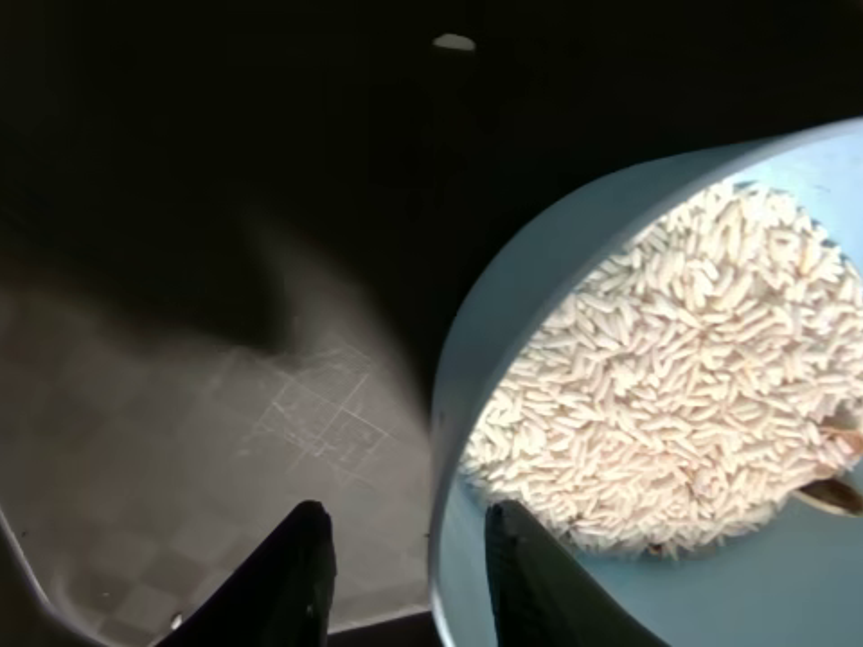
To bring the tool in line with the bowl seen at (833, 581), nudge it right.
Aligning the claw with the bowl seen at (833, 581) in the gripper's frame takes 9.5 centimeters to the right and 3.4 centimeters down.
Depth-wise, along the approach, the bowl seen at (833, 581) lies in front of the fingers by 1.8 centimeters.
